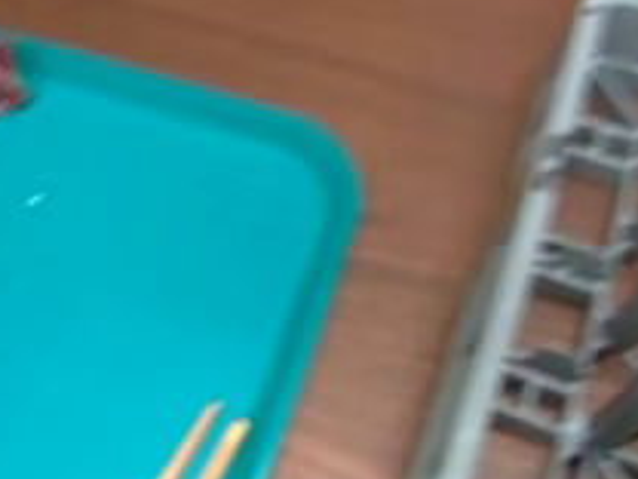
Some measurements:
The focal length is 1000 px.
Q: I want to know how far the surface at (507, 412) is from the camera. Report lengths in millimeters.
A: 454 mm
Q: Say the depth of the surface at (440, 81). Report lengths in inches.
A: 22.1 in
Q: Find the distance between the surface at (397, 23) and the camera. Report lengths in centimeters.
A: 58.0 cm
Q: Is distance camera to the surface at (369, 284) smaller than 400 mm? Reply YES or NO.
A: NO
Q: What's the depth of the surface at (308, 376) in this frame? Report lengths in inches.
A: 18.5 in
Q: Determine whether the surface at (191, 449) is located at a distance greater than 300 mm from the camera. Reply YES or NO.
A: YES
